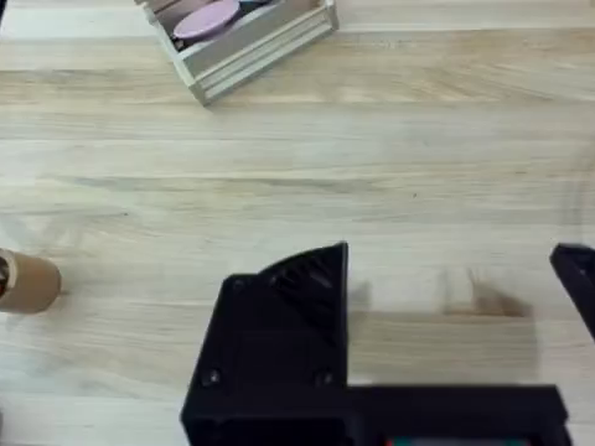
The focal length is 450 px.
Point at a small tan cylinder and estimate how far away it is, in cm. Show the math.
Pixel: (31, 292)
Edges: (11, 311), (25, 256)
Span in pixels = sqrt((25 - 11)^2 + (311 - 256)^2) = 57 px
True span ≈ 5.5 cm
Depth = focal length * true span / span in pixels = 450 * 5.5 / 57 = 43.4 cm
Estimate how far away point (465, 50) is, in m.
0.515
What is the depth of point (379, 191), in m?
0.474
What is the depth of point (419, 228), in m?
0.459
